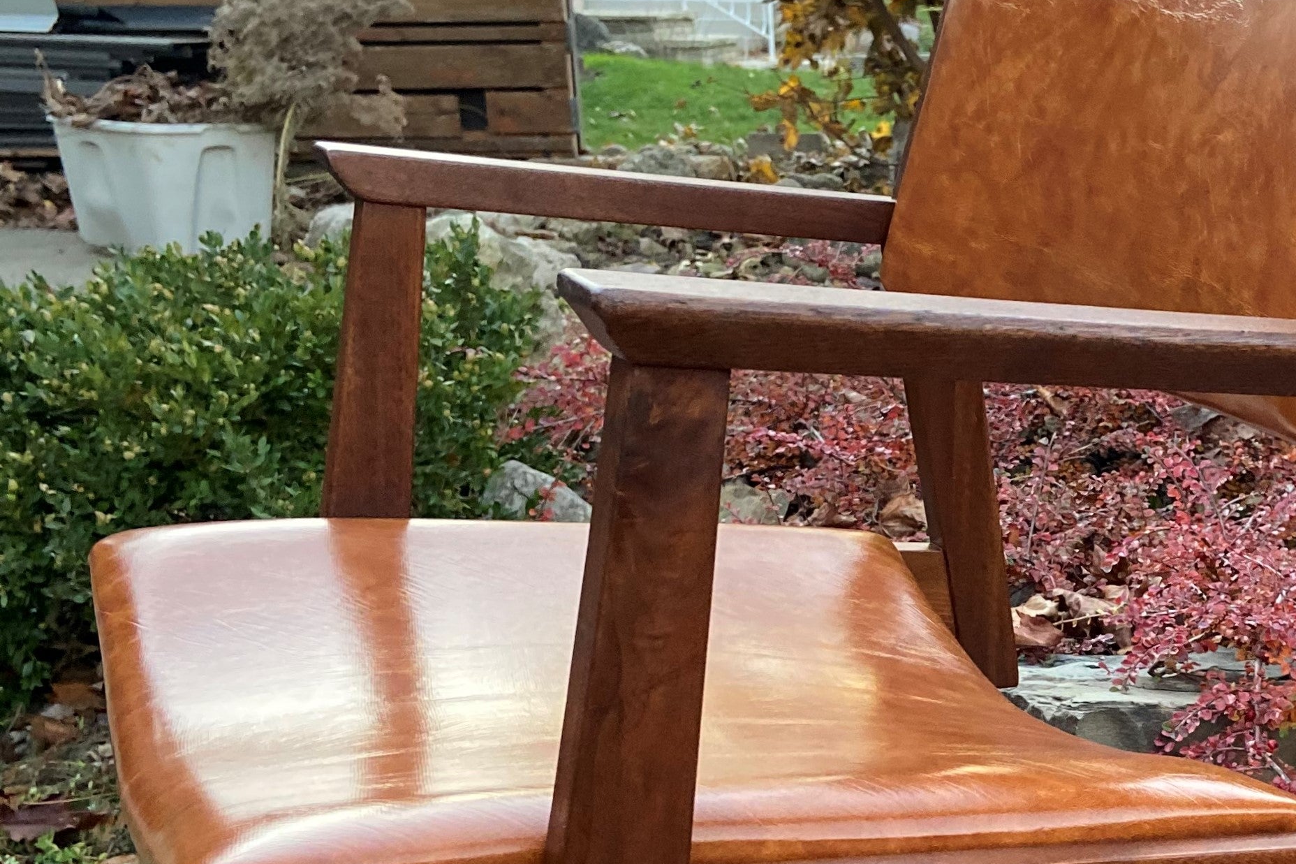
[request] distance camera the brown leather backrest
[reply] Maybe 131 cm.
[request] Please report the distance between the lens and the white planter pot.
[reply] Around 371 cm.
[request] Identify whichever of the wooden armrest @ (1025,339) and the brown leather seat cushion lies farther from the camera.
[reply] the brown leather seat cushion
